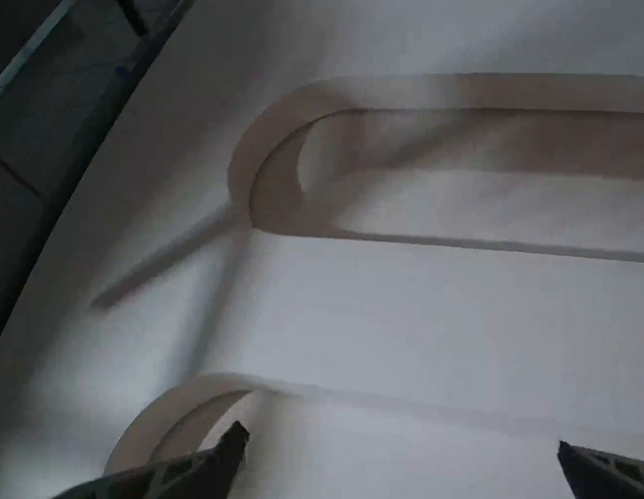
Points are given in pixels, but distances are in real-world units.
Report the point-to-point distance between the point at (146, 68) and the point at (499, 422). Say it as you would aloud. Two hundred fifty centimetres
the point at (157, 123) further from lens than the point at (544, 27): Yes
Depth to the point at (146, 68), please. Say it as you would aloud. Two hundred sixty-nine centimetres
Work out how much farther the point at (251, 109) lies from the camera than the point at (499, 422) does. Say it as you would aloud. Ninety-two centimetres
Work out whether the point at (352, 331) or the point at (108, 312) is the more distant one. The point at (108, 312)
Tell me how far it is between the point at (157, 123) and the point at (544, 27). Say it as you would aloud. One hundred seventy-three centimetres
